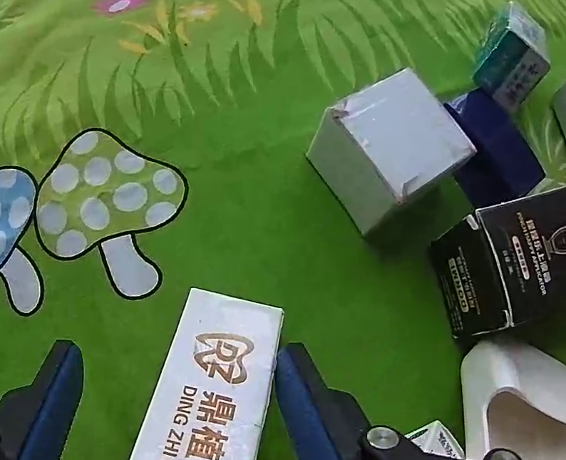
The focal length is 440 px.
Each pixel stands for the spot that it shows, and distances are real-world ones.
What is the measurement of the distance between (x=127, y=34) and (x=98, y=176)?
0.249ft

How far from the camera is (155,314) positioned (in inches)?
5.64

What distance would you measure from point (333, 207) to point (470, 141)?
5.8 centimetres

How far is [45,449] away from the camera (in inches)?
2.74

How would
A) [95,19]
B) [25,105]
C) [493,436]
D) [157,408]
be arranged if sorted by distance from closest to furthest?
[157,408] → [493,436] → [25,105] → [95,19]

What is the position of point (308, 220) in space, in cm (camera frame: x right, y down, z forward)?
(0.9, -0.3, 16.4)

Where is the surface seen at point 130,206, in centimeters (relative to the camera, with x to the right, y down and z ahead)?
(-5.5, -0.9, 15.4)

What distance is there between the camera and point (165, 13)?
0.189 metres

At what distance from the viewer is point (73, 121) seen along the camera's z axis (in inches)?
6.31

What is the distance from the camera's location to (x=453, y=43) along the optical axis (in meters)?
0.208

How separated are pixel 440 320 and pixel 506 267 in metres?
0.041

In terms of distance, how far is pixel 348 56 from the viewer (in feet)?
0.636

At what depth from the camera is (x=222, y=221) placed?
158mm

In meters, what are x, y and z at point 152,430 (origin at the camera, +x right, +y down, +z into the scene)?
(-0.030, 0.050, 0.097)

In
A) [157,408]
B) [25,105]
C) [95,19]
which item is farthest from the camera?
[95,19]

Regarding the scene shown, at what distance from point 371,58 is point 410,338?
0.125 metres

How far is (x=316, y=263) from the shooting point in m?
0.160

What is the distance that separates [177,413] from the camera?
0.102 metres

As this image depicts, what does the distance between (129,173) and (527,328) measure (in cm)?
17.6

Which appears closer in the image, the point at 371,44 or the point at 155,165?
the point at 155,165

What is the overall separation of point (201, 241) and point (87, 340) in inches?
2.10

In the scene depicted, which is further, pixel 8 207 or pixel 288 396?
pixel 8 207

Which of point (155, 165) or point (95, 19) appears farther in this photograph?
point (95, 19)
